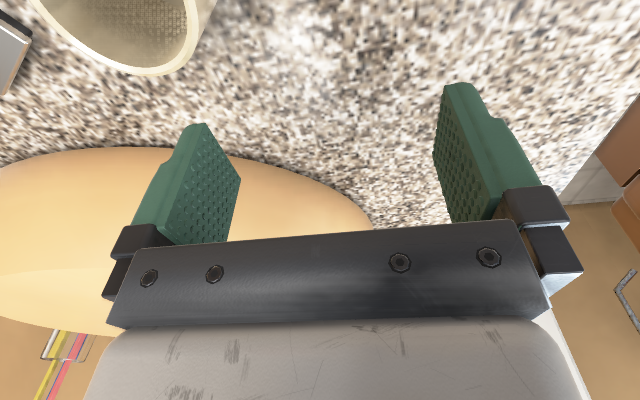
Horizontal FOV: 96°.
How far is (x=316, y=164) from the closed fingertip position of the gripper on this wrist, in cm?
13.6

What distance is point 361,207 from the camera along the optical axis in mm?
319

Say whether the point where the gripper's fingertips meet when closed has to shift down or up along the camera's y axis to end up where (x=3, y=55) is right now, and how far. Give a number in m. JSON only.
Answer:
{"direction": "up", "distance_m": 0.060}

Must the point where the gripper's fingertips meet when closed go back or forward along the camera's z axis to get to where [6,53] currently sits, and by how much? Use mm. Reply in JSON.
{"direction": "forward", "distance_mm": 45}

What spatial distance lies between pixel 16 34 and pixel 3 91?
53 mm

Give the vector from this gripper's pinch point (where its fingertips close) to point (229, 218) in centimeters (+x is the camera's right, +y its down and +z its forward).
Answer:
(-4.4, 3.5, 0.4)

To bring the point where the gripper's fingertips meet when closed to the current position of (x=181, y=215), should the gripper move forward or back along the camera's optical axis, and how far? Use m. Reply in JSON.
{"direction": "back", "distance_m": 0.030}

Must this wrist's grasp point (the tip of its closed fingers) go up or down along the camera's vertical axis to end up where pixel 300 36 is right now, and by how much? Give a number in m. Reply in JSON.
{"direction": "up", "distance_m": 0.072}

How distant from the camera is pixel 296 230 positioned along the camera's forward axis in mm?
255

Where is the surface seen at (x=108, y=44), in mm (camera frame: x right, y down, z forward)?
(-90, -66, 123)

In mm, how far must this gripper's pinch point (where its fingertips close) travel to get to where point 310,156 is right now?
128

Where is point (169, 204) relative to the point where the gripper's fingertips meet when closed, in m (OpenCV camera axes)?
(-0.052, 0.028, -0.032)

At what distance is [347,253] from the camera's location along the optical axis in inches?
2.59

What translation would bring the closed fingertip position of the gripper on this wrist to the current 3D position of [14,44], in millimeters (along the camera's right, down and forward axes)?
(-181, -64, 40)

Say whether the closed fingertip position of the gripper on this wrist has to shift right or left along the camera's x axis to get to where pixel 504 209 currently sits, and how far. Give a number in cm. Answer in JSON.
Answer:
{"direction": "right", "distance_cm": 4.5}

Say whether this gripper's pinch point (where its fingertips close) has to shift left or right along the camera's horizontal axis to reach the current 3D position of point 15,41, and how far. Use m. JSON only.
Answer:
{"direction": "left", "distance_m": 0.179}

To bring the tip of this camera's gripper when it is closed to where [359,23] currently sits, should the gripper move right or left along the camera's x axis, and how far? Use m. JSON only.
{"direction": "right", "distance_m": 0.021}

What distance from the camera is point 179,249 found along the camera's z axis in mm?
76
